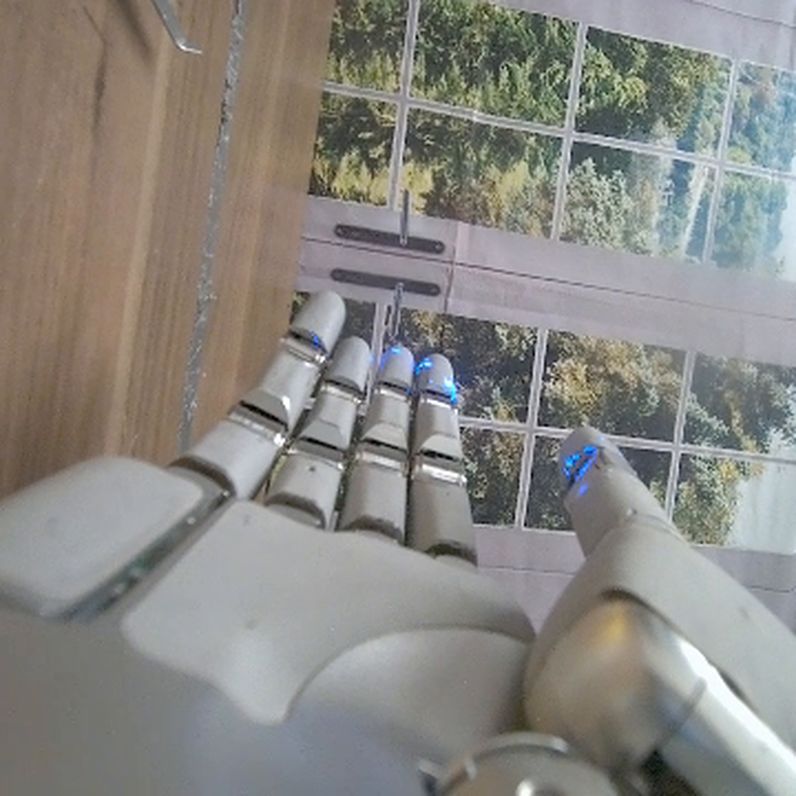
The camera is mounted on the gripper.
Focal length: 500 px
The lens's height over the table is 11.7 centimeters.
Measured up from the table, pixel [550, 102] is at 25.7 centimeters.
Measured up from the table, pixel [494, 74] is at 18.8 centimeters.
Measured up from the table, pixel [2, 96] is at 0.0 centimeters.
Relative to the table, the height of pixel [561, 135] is 27.7 centimeters.
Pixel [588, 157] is 31.4 centimeters above the table.
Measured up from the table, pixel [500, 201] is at 21.7 centimeters.
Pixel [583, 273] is 33.1 centimeters above the table.
